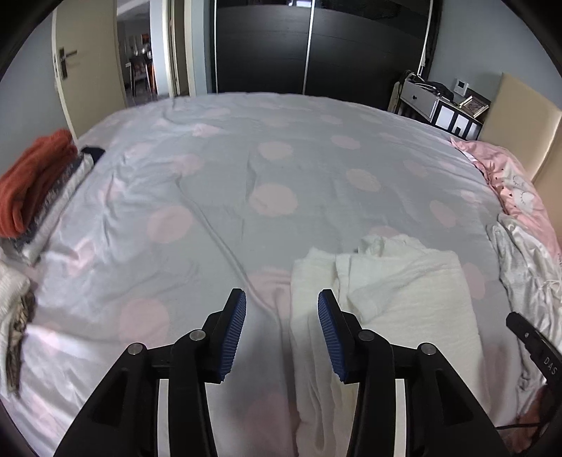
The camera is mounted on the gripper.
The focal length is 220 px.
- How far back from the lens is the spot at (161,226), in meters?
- The depth is 0.267 m.
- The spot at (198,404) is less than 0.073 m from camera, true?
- Yes
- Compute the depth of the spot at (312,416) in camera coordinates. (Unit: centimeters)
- It's 14.9 cm away.
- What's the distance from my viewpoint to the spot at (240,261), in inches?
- It's roughly 9.7 in from the lens.
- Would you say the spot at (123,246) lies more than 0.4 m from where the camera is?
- No
